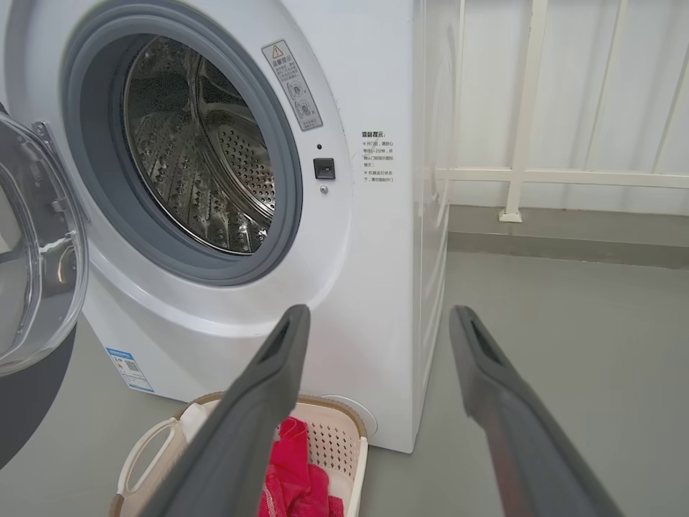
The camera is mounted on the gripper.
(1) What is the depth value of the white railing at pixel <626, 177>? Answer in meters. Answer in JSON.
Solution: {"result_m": 0.912}
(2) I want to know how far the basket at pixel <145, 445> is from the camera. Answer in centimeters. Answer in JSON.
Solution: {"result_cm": 44.9}
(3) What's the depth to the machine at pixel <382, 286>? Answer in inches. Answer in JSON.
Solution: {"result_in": 15.1}
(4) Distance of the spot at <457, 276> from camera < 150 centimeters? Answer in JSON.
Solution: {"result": true}
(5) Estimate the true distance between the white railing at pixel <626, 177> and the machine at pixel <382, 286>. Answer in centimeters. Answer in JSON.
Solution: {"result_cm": 94.7}
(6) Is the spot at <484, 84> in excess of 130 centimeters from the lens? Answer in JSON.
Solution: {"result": false}
